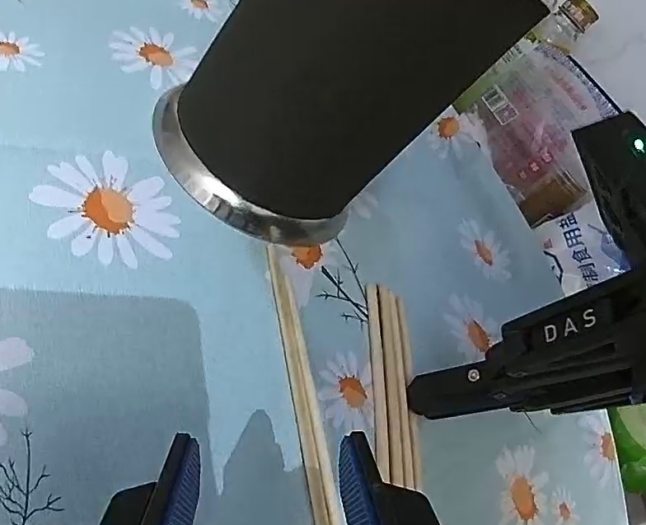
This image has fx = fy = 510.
Let me know whether pixel <319, 410> is farther from the camera than 8.7 centimeters. Format: JSON
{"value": true}
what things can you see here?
a black cylinder with a silver rim, some thin wooden sticks, a black robot arm marked das, a few plastic packages and a flowery tablecloth.
Is distance camera to the black utensil holder at <353, 43> smaller than 10 centimeters? Format: JSON
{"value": false}
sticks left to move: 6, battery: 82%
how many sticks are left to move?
6 sticks
Is pixel <222, 430> nearer the camera than the point at <575, 257> is? Format: JSON
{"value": true}
What depth would a depth sensor at the camera report for pixel <144, 436> in cm? Format: JSON
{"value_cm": 14.9}
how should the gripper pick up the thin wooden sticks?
close the jaws gently across their sides so they don't roll or scatter.
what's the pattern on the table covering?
white daisies with orange centers
